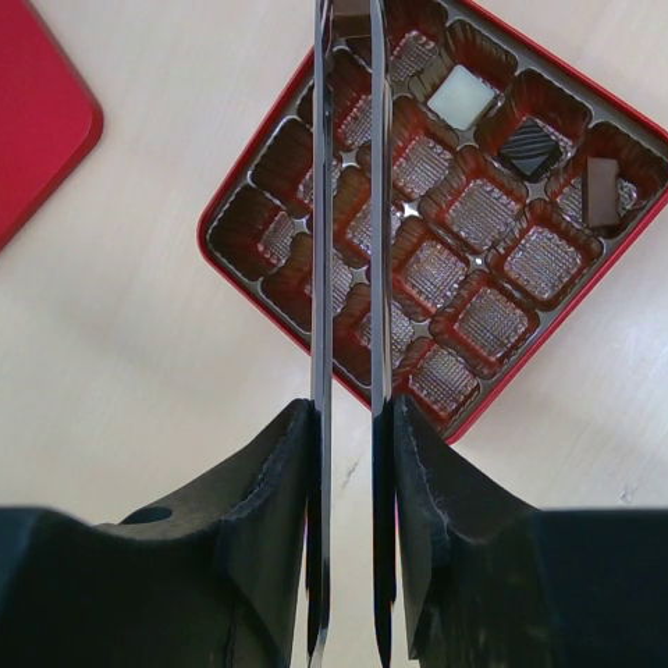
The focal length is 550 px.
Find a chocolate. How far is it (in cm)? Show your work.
Location: (532, 152)
Endpoints: (513, 133), (548, 169)
Apparent size = sqrt((548 - 513)^2 + (169 - 133)^2) = 50 px
True size: about 2.6 cm
Depth = focal length * true size / apparent size = 550 * 2.6 / 50 = 28.6 cm
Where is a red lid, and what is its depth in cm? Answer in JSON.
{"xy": [13, 117], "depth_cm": 41.2}
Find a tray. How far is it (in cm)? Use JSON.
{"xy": [498, 253], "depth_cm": 30.1}
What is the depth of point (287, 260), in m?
0.31
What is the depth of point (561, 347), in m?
0.30
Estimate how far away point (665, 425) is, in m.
0.29
